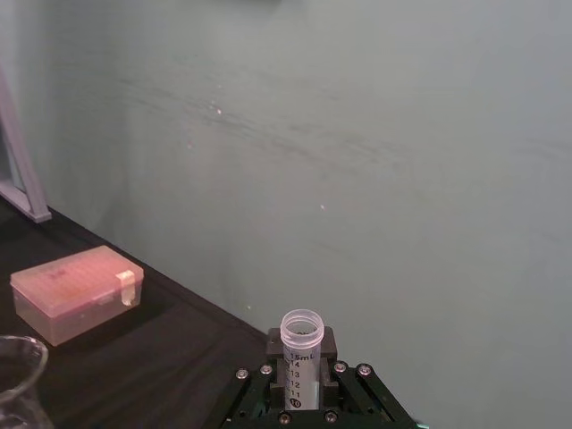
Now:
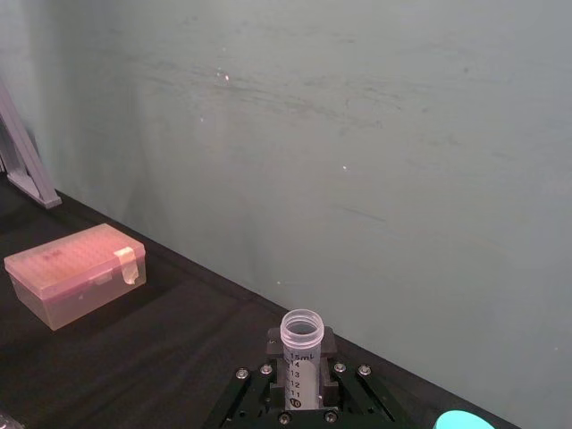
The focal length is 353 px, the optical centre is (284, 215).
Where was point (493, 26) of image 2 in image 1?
[455, 104]
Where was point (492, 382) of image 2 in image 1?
[438, 409]
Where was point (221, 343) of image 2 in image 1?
[211, 365]
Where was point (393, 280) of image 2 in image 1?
[357, 311]
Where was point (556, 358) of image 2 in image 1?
[492, 389]
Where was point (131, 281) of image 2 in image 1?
[128, 303]
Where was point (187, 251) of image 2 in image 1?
[158, 270]
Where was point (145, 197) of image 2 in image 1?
[120, 213]
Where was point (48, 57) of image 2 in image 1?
[35, 65]
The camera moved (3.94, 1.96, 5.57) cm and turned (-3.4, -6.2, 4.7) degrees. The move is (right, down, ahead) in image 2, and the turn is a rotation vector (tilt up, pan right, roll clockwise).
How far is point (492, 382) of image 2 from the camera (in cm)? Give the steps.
Same point in image 1: (438, 409)
Lens distortion: small
Corrected for the turn = (438, 409) rotated by (3.4, 6.2, -4.7) degrees = (496, 378)
Disparity in x = 496 - 492 = 4 px, too small to triangulate
Depth: about 70.2 cm
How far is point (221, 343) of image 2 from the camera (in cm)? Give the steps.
Same point in image 1: (211, 365)
Lens distortion: small
Corrected for the turn = (211, 365) rotated by (3.4, 6.2, -4.7) degrees = (262, 343)
Disparity in x = 262 - 221 = 41 px
Pixels from centre = 262 - 284 = -22 px
Depth = (focal length * move right - pixels from centre * move ahead) / disparity = (353 * 3.94 - (-22) * 5.57) / 41 = (1390.82 - (-122.54)) / 41 = 1513.36 / 41 = 36.9 cm
